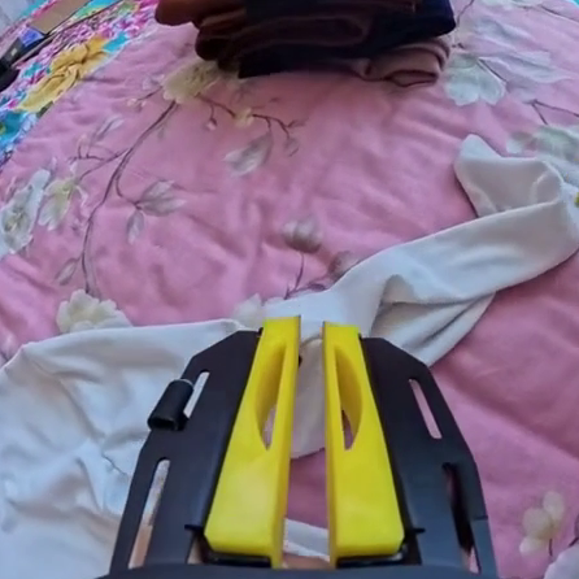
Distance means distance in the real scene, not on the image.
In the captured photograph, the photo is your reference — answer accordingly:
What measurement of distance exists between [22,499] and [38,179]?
15.49 inches

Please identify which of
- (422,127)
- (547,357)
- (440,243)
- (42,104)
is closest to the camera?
(547,357)

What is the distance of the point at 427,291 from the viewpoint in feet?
0.786

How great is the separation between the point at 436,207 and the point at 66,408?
375 mm

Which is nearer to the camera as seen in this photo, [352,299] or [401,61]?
[352,299]

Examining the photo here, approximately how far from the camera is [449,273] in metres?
0.244

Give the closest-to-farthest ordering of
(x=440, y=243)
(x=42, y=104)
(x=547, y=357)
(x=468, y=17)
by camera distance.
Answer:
(x=547, y=357) < (x=440, y=243) < (x=468, y=17) < (x=42, y=104)

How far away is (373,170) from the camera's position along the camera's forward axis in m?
0.303

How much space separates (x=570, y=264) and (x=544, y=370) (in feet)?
0.294

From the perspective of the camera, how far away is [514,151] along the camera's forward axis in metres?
0.280

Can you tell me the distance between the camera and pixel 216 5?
1.100 feet

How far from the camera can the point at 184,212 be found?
340 mm

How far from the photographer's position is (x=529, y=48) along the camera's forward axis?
1.070 ft

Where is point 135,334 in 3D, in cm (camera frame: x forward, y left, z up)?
(29.5, 13.1, -3.6)

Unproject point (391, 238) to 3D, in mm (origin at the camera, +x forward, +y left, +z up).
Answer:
(273, -78, 40)

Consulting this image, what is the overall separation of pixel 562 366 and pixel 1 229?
63.8cm

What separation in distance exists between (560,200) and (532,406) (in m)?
0.160

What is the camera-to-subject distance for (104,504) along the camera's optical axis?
0.232 metres

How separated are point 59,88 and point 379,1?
1.911ft

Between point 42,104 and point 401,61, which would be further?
point 42,104

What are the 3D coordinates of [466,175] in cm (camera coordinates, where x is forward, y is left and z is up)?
(27.8, -14.7, 9.8)

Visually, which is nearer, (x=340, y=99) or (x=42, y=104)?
(x=340, y=99)

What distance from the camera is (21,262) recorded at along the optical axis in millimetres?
378
